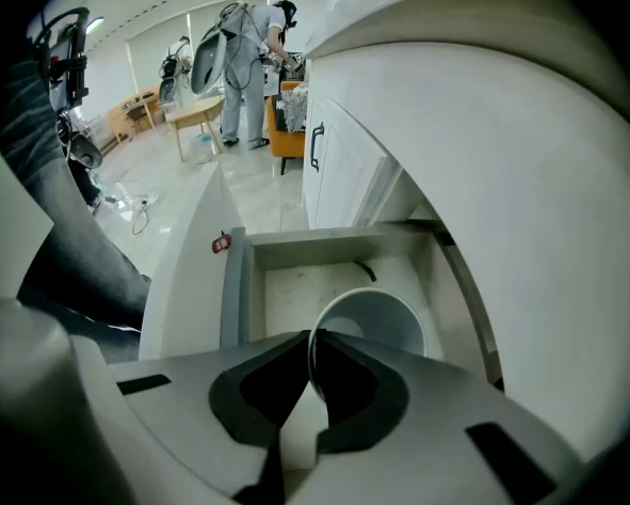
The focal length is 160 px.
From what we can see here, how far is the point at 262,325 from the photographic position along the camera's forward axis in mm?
156

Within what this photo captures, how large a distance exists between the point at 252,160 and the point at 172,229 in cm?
146.0

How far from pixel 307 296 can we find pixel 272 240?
0.079 metres

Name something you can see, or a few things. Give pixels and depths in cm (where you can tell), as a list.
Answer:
- white cup [385, 315]: 10.8 cm
- drawer [293, 267]: 20.2 cm
- person [241, 58]

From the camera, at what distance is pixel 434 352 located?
0.158 metres

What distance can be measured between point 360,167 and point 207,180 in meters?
0.159

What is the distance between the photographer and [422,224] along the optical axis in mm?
183

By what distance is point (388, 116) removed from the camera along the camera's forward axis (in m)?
0.105

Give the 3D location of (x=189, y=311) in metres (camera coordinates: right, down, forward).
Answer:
(-0.063, 0.030, 0.066)

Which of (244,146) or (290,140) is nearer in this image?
(290,140)

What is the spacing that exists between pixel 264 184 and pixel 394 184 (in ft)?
3.639

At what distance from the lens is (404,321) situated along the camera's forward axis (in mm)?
102

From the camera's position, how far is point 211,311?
87 millimetres

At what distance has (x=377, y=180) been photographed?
0.149 metres

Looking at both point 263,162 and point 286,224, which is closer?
point 286,224

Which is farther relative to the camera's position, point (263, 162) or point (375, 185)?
point (263, 162)

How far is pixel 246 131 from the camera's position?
1.529 meters

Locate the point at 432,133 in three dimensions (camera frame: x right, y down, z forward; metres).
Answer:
(0.070, -0.071, 0.069)
